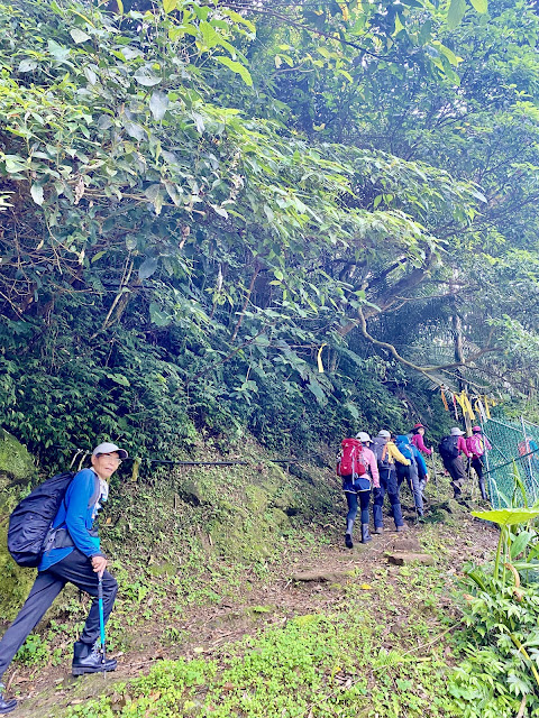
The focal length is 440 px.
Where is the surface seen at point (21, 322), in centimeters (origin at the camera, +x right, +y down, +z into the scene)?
(-318, -47, 562)

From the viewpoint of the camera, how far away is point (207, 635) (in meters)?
4.07

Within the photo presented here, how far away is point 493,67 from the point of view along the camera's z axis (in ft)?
27.2

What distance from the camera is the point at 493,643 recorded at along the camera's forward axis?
3379mm

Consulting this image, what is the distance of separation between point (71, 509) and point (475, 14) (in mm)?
9891

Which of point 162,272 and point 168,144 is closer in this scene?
point 168,144

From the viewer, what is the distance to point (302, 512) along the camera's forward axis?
7266 millimetres

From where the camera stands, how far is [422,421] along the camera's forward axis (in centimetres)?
1162

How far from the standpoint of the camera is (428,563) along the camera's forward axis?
17.0 feet

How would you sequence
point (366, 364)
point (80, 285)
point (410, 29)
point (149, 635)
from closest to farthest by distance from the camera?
point (149, 635)
point (410, 29)
point (80, 285)
point (366, 364)

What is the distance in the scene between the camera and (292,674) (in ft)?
10.1

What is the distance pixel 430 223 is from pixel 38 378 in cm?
768

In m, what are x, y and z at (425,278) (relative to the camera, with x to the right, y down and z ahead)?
(3.49, -1.80, 9.81)

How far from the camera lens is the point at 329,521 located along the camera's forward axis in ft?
24.0

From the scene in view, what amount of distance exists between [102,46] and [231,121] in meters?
1.20

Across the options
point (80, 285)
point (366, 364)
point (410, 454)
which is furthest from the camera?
point (366, 364)

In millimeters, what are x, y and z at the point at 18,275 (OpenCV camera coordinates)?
(-2905, -968, 5062)

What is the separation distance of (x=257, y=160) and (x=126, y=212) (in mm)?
1463

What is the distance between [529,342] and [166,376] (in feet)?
23.0

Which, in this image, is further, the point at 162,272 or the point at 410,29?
the point at 162,272

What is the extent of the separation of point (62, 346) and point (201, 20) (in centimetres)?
434

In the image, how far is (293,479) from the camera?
7957 mm

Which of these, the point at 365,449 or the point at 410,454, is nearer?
the point at 365,449
